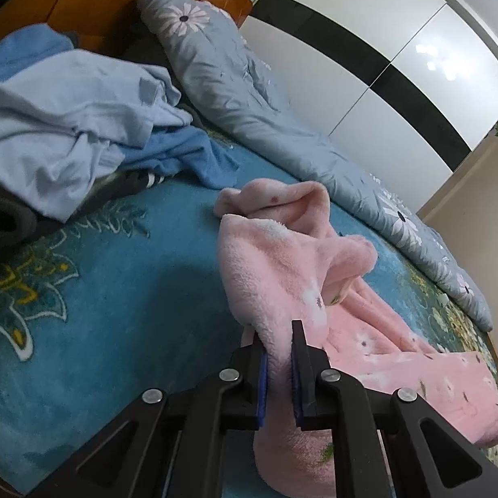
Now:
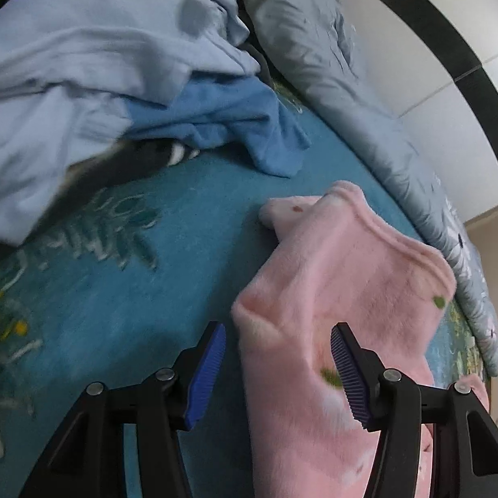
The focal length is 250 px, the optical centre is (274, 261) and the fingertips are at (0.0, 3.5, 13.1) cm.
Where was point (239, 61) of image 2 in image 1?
[179, 116]
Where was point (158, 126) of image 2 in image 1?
[139, 160]
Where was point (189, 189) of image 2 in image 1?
[162, 198]
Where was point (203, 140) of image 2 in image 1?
[165, 169]
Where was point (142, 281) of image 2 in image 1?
[142, 243]
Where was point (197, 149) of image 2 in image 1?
[163, 175]
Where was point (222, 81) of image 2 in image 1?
[170, 131]
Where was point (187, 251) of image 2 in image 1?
[167, 228]
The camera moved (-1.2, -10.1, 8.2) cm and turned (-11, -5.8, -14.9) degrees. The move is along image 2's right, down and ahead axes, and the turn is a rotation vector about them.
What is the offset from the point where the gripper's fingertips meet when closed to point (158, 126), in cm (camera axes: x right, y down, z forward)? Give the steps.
Same point in image 1: (139, 160)
Lens distortion: too large to triangulate
Depth by eye ≈ 14.1 cm
Right of the camera ≈ -8.1 cm
Down from the camera ≈ -9.4 cm
From the fingertips = (right, down, depth) − fingertips = (-8.1, -9.4, 14.1) − (0.0, 3.5, 13.1) = (-8.1, -12.9, 1.0) cm
Between the fingers? no
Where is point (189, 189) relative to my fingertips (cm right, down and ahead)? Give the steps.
Same point in image 1: (162, 198)
Lens distortion: too large to triangulate
Depth by eye ≈ 18.4 cm
Right of the camera ≈ -6.8 cm
Down from the camera ≈ -5.7 cm
From the fingertips = (right, down, depth) − fingertips = (-6.8, -5.7, 18.4) − (0.0, 3.5, 13.1) = (-6.8, -9.2, 5.3) cm
Between the fingers? no
